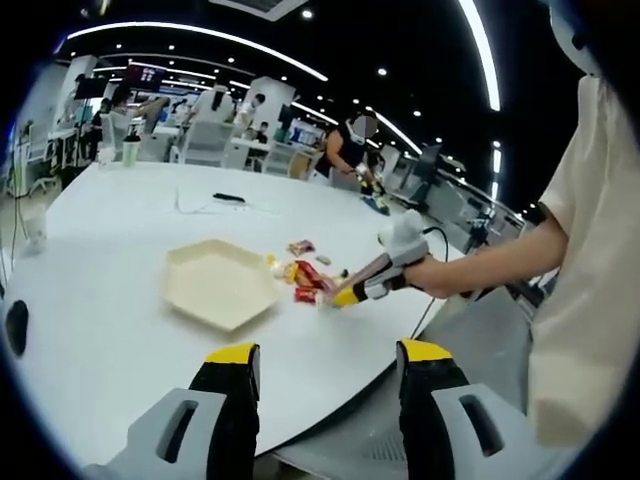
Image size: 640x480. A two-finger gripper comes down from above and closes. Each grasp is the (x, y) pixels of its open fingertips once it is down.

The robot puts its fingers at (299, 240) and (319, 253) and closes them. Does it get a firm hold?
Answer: Yes

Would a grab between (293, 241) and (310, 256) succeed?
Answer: Yes

